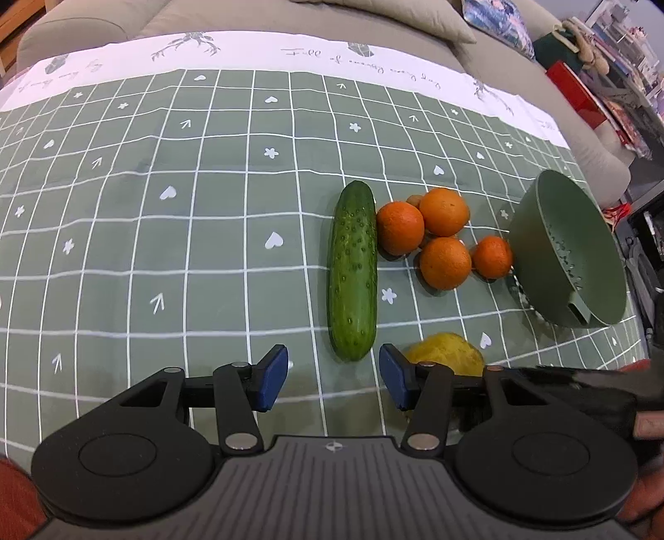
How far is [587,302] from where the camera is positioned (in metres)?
0.307

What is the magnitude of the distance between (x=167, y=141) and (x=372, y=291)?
250 mm

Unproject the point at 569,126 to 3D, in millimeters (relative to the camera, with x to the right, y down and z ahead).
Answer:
(723, -459, 652)

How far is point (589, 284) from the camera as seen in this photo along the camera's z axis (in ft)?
1.034

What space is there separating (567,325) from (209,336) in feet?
1.130

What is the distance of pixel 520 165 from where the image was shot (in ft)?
1.324

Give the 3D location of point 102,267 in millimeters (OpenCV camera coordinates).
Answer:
(-187, -8, 200)

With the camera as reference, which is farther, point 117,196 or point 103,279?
point 117,196

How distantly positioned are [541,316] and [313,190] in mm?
287

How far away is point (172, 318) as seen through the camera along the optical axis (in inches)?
8.07

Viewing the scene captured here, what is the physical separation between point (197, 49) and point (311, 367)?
469 millimetres

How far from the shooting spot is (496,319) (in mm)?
276

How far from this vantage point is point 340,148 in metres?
0.308

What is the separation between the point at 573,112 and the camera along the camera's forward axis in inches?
27.30

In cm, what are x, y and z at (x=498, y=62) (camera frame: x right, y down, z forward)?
(46.4, -60.3, 61.7)

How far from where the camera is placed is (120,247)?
0.211 metres

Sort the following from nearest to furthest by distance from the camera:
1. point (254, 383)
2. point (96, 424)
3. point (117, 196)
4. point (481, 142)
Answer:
point (96, 424)
point (254, 383)
point (117, 196)
point (481, 142)

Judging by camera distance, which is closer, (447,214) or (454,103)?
(447,214)

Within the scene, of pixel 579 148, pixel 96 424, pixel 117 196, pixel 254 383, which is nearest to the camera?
pixel 96 424

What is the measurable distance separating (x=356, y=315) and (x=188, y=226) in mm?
154

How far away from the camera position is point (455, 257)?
0.238 meters

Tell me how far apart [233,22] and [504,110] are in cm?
55.0

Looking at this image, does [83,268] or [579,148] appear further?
[579,148]
